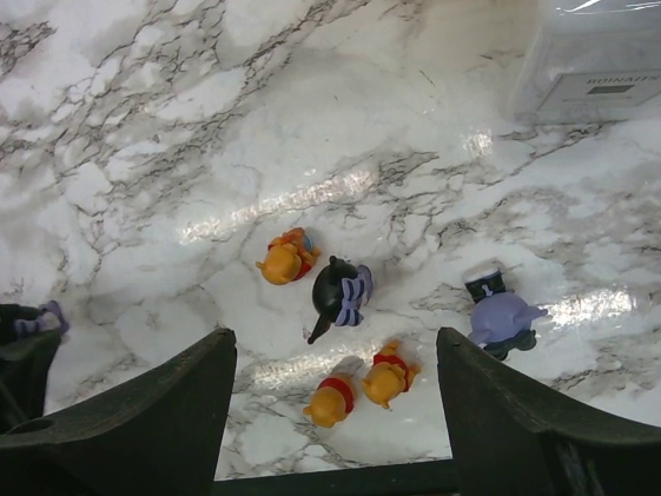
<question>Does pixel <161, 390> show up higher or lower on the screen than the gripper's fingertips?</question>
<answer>lower</answer>
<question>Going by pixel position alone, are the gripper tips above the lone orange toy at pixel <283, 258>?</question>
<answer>no</answer>
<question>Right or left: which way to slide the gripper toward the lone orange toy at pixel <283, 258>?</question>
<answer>left</answer>
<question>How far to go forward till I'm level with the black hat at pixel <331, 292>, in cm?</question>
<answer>8.7cm</answer>
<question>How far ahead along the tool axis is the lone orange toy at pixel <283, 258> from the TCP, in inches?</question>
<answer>4.5in</answer>
